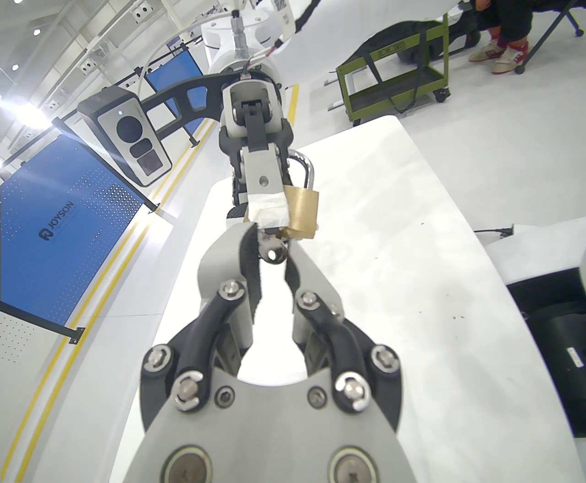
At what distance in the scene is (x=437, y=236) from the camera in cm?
32.2

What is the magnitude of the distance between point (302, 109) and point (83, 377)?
3.070m

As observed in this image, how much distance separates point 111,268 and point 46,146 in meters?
1.161

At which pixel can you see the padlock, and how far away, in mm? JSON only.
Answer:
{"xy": [302, 212], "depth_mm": 132}

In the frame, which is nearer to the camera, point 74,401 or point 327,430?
point 327,430

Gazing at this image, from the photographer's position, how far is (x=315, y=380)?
61 mm

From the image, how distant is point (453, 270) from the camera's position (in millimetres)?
285

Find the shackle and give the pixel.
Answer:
[307,169]

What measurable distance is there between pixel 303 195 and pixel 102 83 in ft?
18.121

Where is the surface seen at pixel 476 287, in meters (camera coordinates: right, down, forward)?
(0.250, 0.055, 0.260)

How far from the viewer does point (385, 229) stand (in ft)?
1.207

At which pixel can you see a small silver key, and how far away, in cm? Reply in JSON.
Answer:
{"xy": [274, 254], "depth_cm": 12.0}

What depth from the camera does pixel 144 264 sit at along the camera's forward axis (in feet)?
6.173

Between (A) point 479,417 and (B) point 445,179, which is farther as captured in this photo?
(B) point 445,179

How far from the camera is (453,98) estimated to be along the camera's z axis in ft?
4.628

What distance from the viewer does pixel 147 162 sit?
170 millimetres

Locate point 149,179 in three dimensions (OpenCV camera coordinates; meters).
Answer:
(-0.106, -0.053, 0.179)

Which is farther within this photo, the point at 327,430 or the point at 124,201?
the point at 124,201

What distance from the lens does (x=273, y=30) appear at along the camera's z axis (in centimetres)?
22.3

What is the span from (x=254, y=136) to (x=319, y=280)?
0.091m
